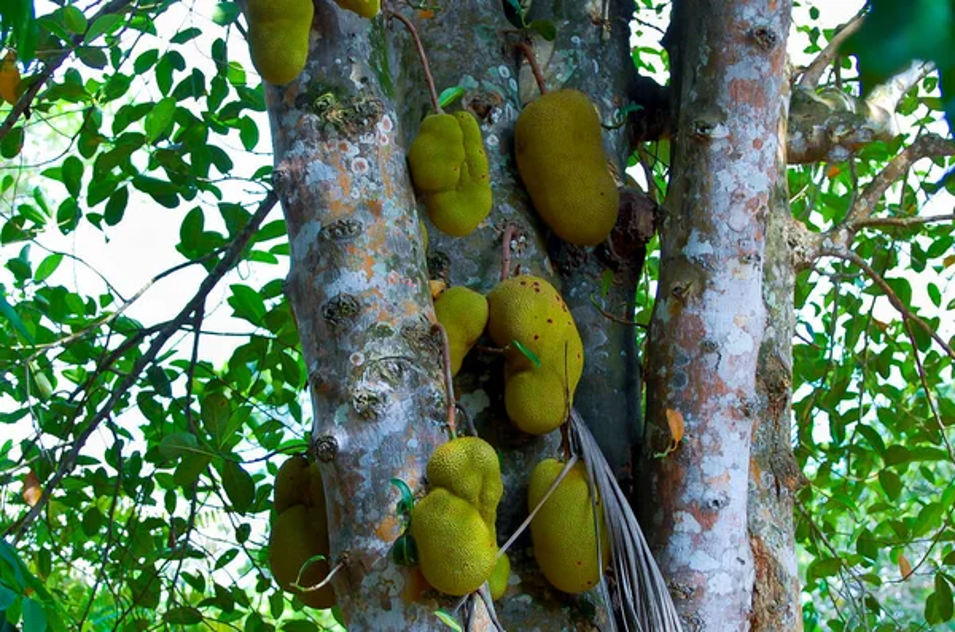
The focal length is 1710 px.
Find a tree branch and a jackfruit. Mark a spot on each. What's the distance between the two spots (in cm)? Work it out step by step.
Tree branch: at (830, 53), depth ≈ 439.5 cm
Jackfruit: at (567, 166), depth ≈ 400.0 cm
Gap in the image plane ≈ 76.7 cm
Depth gap = 439.5 − 400.0 = 39.5 cm
Distance = √(gap in the image plane² + depth gap²) = √(76.7² + 39.5²) = 86.3 cm
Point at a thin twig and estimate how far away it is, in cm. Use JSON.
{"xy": [448, 378], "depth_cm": 334.7}
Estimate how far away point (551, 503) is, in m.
3.585
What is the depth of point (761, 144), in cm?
376.0
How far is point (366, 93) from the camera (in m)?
3.529
